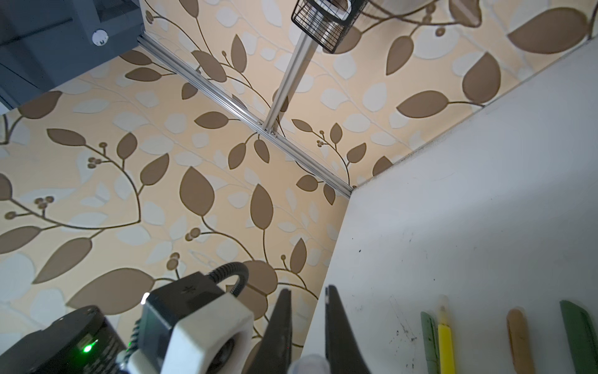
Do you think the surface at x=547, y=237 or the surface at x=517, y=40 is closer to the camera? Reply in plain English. Going with the surface at x=547, y=237.
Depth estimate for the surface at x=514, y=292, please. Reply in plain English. I'd estimate 25 cm.
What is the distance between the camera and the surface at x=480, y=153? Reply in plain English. About 40 cm from the camera.
